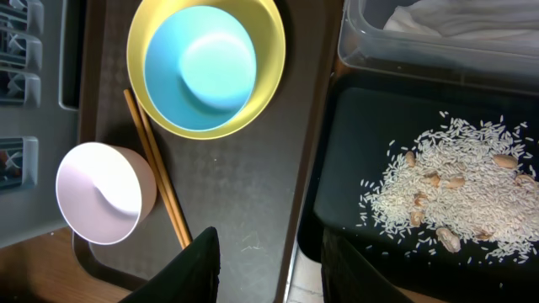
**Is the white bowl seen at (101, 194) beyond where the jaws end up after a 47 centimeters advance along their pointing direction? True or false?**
False.

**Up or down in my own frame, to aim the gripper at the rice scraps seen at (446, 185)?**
Down.

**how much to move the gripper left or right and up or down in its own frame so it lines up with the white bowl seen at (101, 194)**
22.3 centimeters to the left / 13.3 centimeters down.

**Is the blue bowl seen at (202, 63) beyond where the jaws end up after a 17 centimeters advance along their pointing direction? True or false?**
True.

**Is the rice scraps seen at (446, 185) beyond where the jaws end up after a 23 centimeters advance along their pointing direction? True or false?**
False.

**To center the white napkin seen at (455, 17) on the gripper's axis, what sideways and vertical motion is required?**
16.2 centimeters to the right / 7.9 centimeters up.

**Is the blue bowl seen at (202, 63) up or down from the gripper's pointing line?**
Up.

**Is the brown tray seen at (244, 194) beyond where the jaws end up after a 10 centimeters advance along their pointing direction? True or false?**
True.

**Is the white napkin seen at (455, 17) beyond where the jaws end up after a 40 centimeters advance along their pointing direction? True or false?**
False.

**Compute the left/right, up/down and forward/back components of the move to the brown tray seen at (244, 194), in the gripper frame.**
2.7 centimeters to the left / 10.7 centimeters down / 19.6 centimeters forward.

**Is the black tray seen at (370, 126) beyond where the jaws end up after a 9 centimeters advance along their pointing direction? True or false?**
True.

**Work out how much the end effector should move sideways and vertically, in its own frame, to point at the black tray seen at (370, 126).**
10.5 centimeters to the right / 2.3 centimeters down.

